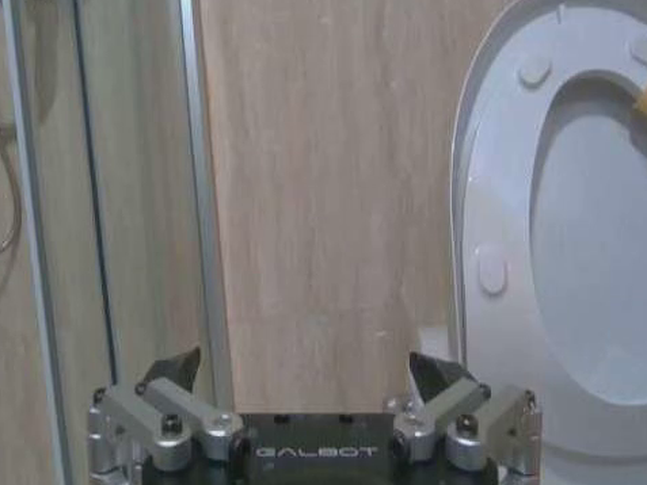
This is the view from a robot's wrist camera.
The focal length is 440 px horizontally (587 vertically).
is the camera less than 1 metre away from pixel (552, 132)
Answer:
yes
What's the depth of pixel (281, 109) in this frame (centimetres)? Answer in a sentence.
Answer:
The distance from the camera to pixel (281, 109) is 89.2 centimetres.
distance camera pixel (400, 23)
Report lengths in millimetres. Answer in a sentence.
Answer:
Along the camera's viewing axis, pixel (400, 23) is 861 millimetres out.
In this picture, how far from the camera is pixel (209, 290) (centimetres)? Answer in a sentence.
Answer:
The z-distance from the camera to pixel (209, 290) is 86.3 centimetres.
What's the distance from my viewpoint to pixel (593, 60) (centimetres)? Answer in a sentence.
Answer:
The estimated depth of pixel (593, 60) from the camera is 58.4 centimetres.
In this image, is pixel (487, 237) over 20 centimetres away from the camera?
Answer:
yes
